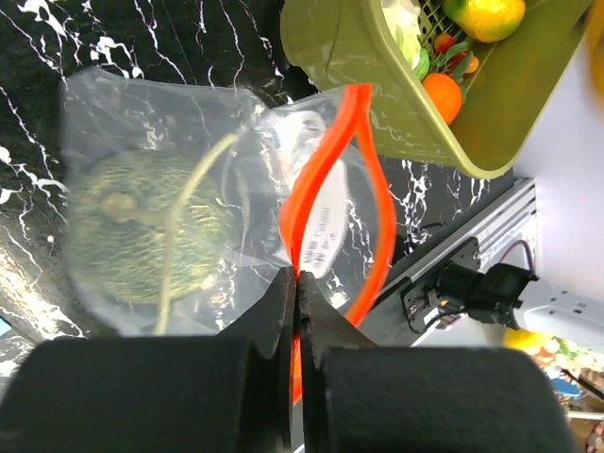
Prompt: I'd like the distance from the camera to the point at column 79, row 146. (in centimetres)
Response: About 31.8 centimetres from the camera.

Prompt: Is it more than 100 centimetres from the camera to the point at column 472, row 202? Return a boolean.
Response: False

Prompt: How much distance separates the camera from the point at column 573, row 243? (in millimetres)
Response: Depth: 760 millimetres.

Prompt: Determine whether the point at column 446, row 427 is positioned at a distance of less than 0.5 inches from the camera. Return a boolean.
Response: False

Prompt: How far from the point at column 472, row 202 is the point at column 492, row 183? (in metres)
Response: Estimated: 0.066 metres.

